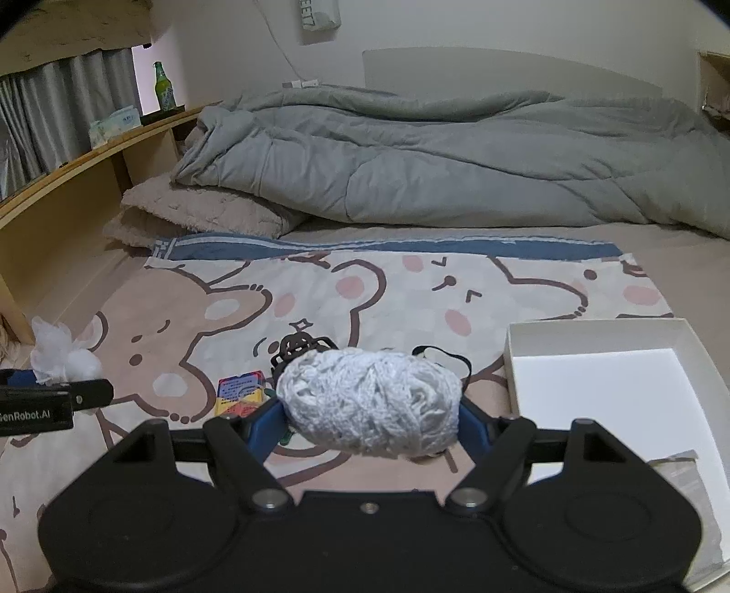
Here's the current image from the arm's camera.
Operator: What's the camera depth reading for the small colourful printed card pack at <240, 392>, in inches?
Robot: 14.3
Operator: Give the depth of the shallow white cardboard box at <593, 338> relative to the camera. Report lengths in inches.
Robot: 13.4
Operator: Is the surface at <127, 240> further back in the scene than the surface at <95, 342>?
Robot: Yes
